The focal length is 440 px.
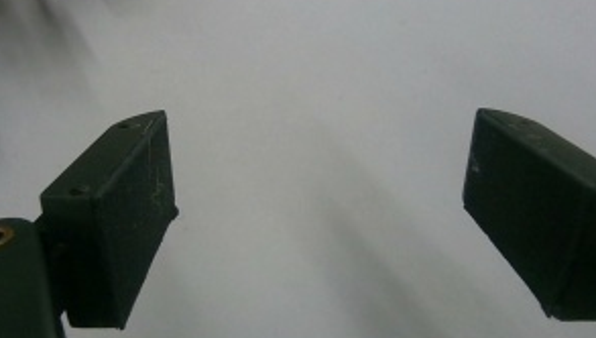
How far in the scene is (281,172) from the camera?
18.8cm

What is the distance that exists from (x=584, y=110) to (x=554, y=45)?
3.8cm

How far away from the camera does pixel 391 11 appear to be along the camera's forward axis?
22.8cm

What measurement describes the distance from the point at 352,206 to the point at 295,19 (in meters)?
0.117

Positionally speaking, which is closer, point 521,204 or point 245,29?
point 521,204

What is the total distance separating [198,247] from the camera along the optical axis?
176 mm

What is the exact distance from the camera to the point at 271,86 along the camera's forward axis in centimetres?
21.4

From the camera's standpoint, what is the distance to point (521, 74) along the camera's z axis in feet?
0.636

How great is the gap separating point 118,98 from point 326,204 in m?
0.128

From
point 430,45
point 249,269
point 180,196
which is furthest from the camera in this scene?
point 430,45

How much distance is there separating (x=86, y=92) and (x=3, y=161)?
0.054 m

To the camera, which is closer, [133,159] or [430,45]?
[133,159]

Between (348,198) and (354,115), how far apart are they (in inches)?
1.64

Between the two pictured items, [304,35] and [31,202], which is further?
[304,35]

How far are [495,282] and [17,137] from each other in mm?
233

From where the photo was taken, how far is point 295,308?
158 millimetres

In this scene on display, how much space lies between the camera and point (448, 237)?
0.162 metres

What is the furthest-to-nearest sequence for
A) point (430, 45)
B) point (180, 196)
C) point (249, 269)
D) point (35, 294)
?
point (430, 45) → point (180, 196) → point (249, 269) → point (35, 294)

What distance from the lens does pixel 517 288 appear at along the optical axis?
0.492 feet

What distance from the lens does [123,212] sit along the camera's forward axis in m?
0.078

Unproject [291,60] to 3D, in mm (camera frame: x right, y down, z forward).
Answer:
(-3, -55, 222)

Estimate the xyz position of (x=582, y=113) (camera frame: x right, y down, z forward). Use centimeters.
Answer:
(11.5, -2.3, 17.9)

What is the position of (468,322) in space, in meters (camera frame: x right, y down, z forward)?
(0.055, 0.050, 0.146)
